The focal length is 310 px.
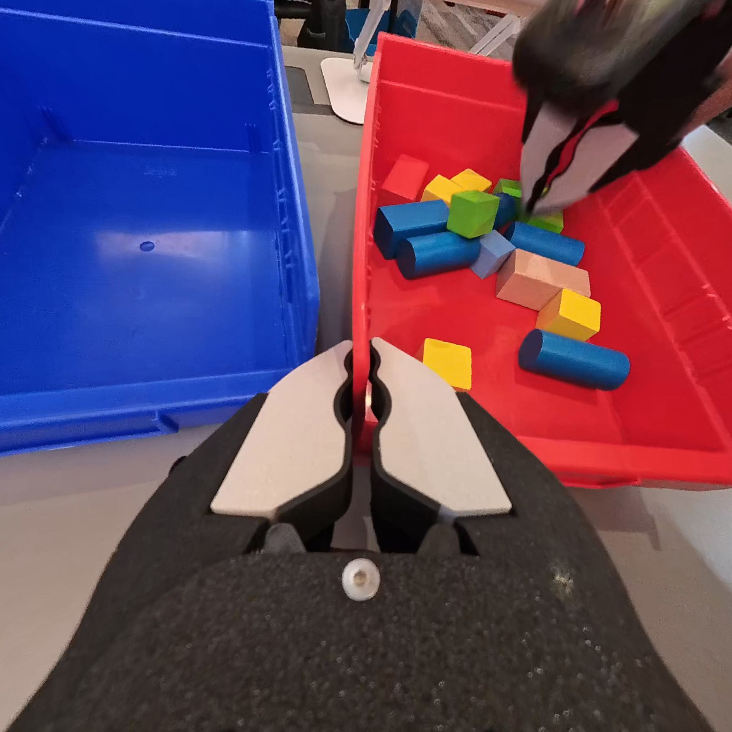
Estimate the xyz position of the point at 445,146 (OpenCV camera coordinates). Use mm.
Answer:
(73, -201, 282)

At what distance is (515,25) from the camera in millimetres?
322

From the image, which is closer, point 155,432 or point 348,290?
point 155,432

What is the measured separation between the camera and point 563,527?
0.060m

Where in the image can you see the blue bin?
(150, 245)

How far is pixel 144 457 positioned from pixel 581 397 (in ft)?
0.912

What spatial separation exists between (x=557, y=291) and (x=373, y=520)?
20.7cm

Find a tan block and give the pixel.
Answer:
(542,279)

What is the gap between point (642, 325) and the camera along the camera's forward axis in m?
0.210

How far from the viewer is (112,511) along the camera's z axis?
0.493 feet

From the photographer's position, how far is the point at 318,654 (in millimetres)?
41

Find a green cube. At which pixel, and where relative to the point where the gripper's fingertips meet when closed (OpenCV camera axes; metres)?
(472, 214), offset (0.078, -0.100, 0.079)

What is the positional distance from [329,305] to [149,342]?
119 millimetres

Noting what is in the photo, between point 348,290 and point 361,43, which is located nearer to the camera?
point 348,290

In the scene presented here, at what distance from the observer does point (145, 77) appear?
0.241 m

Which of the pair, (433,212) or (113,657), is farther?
(433,212)

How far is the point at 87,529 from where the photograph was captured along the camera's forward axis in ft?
0.479

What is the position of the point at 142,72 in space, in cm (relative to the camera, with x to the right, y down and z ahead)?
(-17.4, -22.8, 23.8)

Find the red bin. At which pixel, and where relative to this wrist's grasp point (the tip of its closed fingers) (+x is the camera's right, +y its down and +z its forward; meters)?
(653, 455), offset (0.142, 0.054, 0.007)

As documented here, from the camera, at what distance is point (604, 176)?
201mm

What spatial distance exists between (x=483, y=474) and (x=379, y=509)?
1.04 inches
